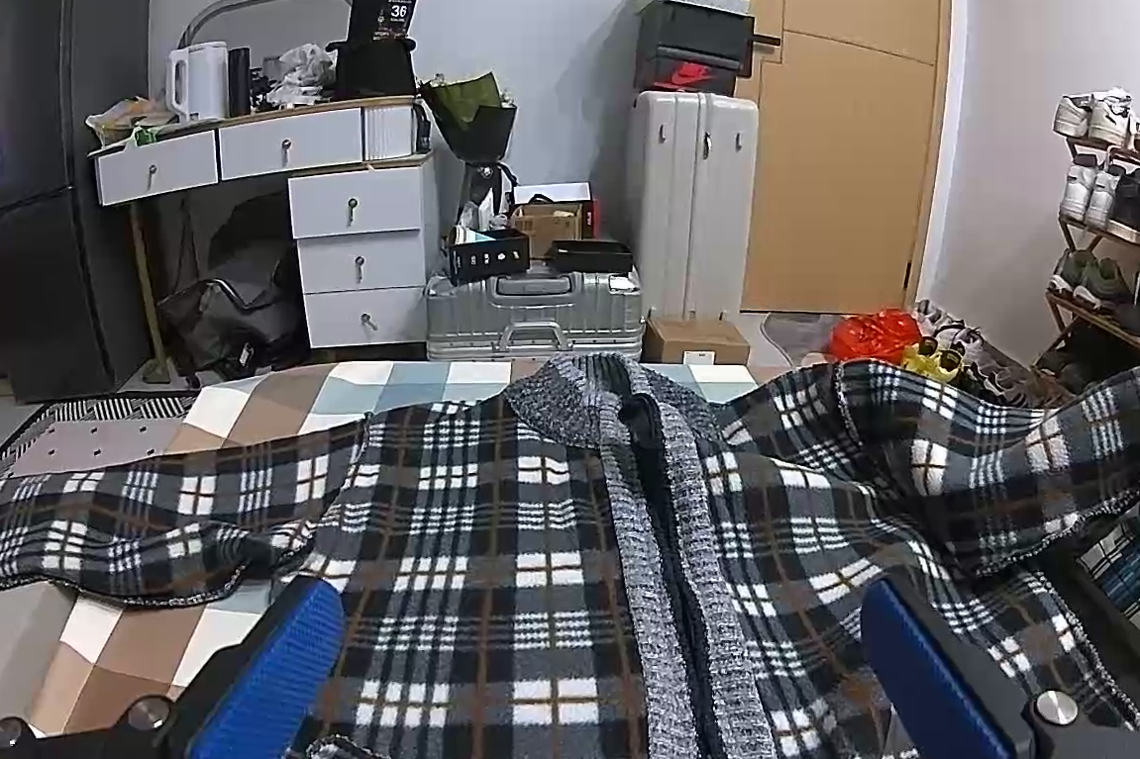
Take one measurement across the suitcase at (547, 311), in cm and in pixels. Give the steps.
Actual size ~ 45.8 cm
Endpoints: (426, 313), (643, 310)
Size in pixels = sqrt((643 - 426)**2 + (313 - 310)**2) = 217 px
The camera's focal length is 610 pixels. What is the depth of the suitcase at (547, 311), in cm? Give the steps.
Depth = focal length * actual size / size in pixels = 610 * 45.8 / 217 = 128.7 cm
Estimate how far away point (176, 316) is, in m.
1.406
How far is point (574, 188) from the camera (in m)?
1.575
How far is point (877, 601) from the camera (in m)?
0.100
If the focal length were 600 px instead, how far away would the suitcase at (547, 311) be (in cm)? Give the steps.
Depth = focal length * actual size / size in pixels = 600 * 45.8 / 217 = 126.6 cm
